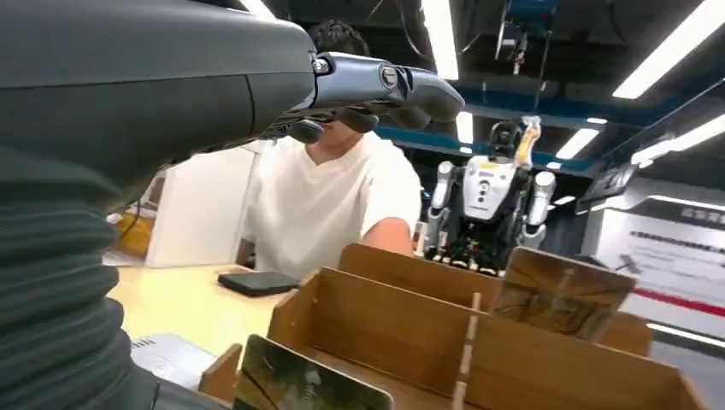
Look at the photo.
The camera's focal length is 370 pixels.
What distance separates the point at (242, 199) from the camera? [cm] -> Approximately 72cm.
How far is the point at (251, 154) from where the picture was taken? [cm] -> Somewhere near 71cm.
